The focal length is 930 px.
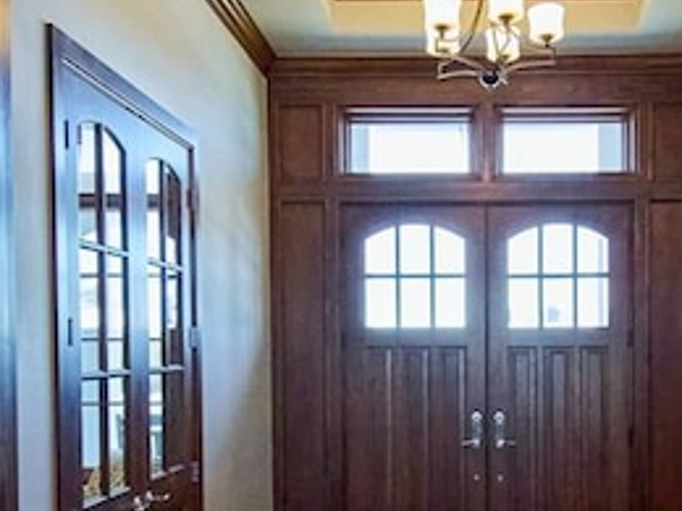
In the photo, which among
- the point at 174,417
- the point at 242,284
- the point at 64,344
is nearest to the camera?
the point at 64,344

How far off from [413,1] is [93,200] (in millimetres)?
2706

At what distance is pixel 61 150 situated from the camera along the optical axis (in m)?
3.07

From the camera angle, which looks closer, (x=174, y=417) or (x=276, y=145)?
(x=174, y=417)

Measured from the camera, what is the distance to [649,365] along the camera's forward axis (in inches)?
215

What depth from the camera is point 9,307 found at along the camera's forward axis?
196 centimetres

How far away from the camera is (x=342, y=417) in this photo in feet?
18.9

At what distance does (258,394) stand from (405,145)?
180 centimetres

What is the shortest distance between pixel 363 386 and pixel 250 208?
1284 mm

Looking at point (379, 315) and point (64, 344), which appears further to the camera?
point (379, 315)

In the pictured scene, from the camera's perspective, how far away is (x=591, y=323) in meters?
5.59

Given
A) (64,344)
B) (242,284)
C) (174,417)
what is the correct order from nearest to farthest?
(64,344)
(174,417)
(242,284)

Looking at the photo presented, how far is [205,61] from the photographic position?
4.69 m

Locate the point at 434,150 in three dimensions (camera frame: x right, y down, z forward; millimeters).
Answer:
(594, -646, 5873)

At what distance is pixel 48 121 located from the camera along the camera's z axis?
3.01 meters

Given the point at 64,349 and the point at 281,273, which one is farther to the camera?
the point at 281,273

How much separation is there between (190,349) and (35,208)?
1.46 meters

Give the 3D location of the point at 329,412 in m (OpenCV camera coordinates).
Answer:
(-0.07, 0.98, 5.76)

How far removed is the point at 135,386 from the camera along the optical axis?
141 inches

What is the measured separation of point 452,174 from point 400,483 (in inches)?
76.8

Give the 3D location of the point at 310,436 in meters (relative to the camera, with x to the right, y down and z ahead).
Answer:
(-0.18, 1.13, 5.76)

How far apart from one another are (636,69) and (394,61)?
4.84 feet

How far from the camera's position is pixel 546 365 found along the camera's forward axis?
561cm
